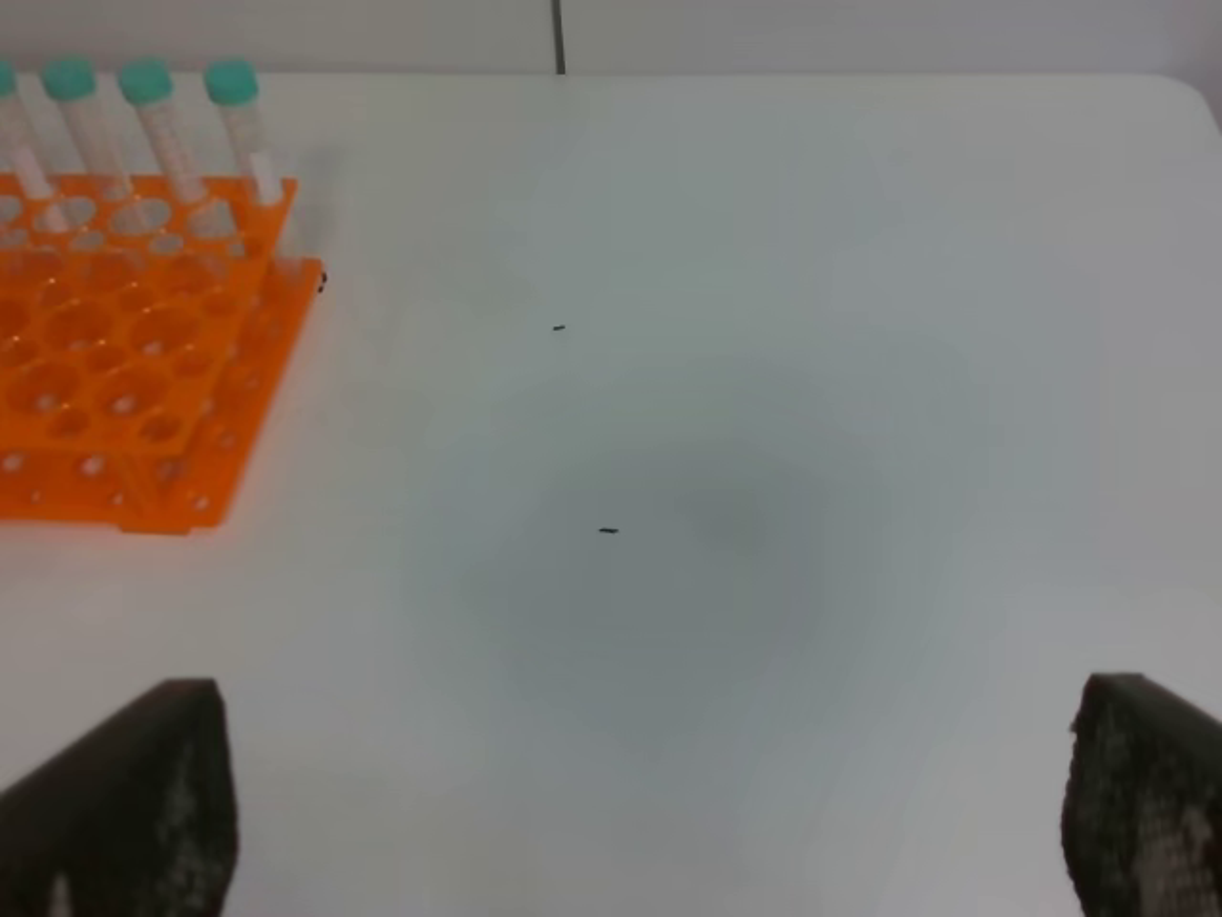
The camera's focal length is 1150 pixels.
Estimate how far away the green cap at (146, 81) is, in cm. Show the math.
Actual span ≈ 1.9 cm
Opposite edges: (121, 87), (168, 76)
Span in the image = √((168 − 121)² + (87 − 76)²) = 48 px
Depth = focal length × actual span ÷ span in the image = 1150 × 1.9 ÷ 48 = 45.5 cm
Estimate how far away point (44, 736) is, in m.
0.418
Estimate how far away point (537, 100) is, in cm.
68.0
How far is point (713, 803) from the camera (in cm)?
38.7
